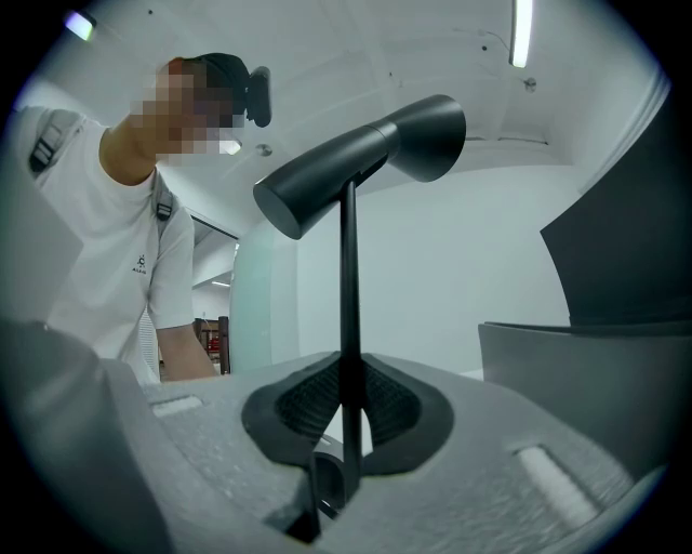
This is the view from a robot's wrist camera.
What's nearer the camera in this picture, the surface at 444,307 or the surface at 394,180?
the surface at 444,307

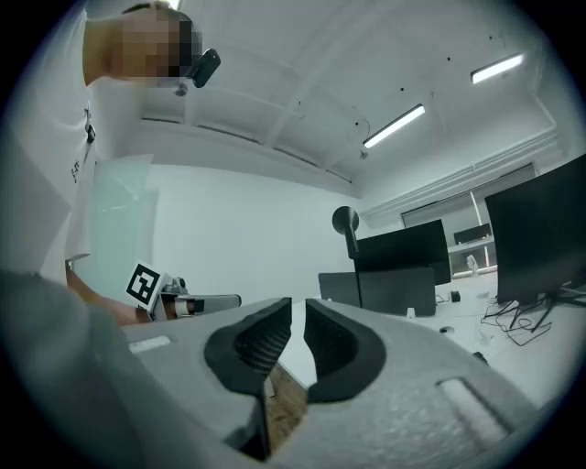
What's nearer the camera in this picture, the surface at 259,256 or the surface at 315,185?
the surface at 259,256

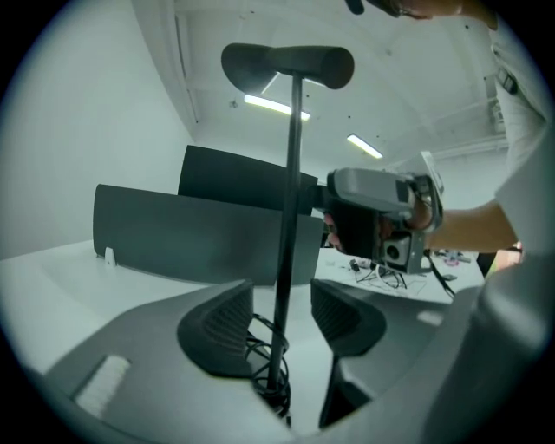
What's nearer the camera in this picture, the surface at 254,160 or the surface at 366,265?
the surface at 254,160

